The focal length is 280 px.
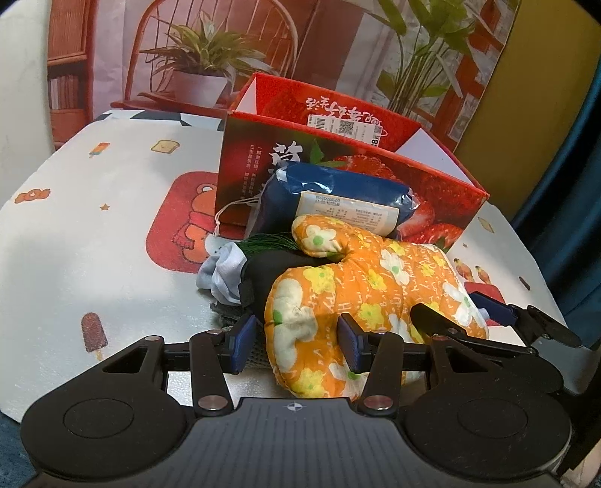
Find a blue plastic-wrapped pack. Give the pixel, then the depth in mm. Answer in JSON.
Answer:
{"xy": [338, 199], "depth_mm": 232}

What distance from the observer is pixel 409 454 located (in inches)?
1.61

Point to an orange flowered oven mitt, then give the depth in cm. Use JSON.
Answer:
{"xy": [361, 285], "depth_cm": 17.2}

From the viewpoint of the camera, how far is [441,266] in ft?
0.677

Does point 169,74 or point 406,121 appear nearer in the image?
point 406,121

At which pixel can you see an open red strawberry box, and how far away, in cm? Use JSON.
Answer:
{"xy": [443, 184], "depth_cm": 27.1}

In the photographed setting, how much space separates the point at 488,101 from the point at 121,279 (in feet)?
2.924

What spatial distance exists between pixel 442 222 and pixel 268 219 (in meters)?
0.214

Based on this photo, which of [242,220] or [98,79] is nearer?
[242,220]

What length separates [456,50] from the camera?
18.74 inches

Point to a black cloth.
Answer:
(271, 274)

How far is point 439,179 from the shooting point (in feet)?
0.871

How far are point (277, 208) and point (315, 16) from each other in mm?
527

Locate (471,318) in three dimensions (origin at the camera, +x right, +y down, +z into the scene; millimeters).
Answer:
(130, 49, 172)

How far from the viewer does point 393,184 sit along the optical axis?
0.813 feet

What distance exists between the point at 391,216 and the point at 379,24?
21.17 inches

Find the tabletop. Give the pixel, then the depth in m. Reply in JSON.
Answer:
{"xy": [94, 233], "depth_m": 0.248}

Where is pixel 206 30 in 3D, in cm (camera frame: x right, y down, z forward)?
(-19.8, -49.5, 46.0)

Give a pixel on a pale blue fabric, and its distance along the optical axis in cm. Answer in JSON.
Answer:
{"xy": [222, 278], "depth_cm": 21.5}

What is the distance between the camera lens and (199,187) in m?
0.346

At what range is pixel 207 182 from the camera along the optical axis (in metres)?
0.359

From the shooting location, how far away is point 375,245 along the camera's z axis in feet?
0.668

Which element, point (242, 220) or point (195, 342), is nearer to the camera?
point (195, 342)
